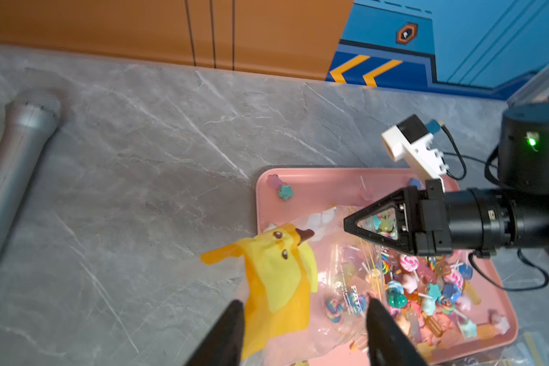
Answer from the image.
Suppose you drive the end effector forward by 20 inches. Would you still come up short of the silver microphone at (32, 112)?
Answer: no
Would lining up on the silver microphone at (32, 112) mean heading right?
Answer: no
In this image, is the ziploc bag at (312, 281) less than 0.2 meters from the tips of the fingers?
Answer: yes
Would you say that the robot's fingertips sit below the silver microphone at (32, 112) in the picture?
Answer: Yes.
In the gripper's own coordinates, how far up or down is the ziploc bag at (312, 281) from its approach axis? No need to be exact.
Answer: You'd move 8 centimeters down.
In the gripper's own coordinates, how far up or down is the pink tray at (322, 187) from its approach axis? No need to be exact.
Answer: It's 11 centimeters down.
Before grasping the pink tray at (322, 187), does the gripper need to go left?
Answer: no
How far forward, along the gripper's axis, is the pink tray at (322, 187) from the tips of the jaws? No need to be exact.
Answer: Looks like 29 centimeters.
